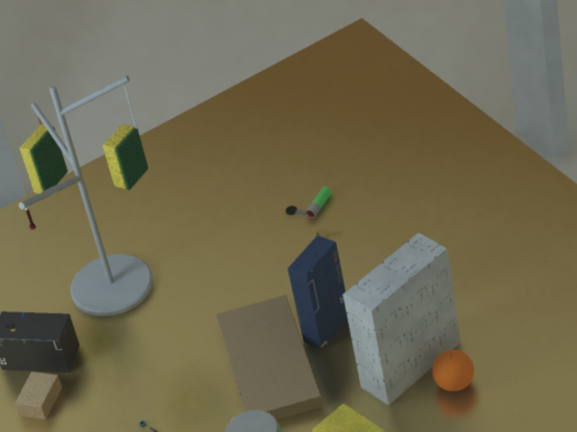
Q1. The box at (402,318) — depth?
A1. around 3.15 m

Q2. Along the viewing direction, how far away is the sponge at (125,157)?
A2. around 3.28 m

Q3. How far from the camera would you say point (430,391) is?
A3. around 3.24 m

